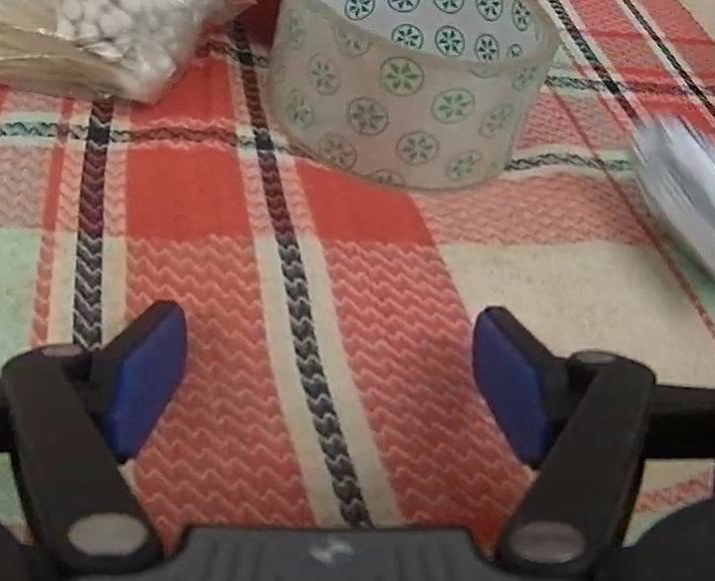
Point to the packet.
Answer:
(706,204)

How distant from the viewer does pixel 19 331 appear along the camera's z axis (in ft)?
0.479

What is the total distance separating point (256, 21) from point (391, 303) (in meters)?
0.117

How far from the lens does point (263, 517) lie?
13.3 cm

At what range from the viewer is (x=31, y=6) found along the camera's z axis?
185 mm

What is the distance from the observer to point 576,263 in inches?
7.94

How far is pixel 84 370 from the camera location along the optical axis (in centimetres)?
10.0

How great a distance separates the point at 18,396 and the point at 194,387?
6.7cm

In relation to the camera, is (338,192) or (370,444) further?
(338,192)

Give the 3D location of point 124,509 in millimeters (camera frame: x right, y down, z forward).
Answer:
(-22, 22, 68)

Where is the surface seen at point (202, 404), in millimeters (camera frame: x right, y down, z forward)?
(-30, 23, 146)

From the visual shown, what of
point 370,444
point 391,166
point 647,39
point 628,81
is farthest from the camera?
point 647,39

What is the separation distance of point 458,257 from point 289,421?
69 mm

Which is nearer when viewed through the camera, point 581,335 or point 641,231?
point 581,335

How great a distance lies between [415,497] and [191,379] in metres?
0.050

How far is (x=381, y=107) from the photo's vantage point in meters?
0.194

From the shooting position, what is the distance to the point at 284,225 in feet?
0.608

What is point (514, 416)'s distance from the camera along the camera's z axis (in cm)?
11.2
